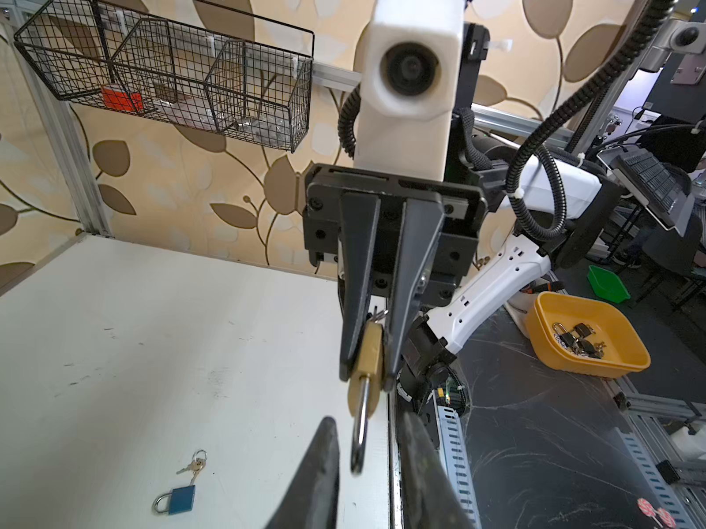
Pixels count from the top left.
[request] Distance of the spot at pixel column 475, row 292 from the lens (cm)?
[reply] around 44.1 cm
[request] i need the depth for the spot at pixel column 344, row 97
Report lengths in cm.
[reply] around 57.7 cm
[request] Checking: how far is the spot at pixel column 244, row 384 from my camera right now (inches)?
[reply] around 20.1 in
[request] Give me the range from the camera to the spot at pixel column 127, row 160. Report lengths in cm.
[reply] around 69.3 cm
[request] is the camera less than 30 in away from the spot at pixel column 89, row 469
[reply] yes
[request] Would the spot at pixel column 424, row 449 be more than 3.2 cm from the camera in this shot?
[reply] yes
